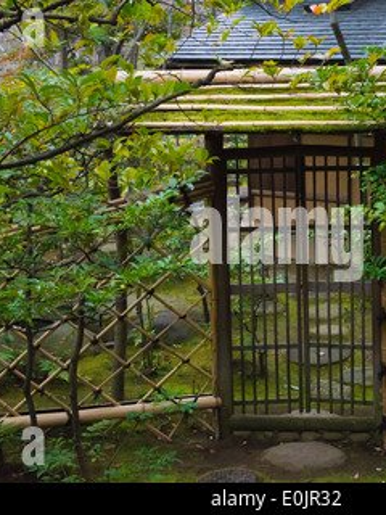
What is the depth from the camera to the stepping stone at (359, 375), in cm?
689.3
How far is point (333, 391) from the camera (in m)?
6.535
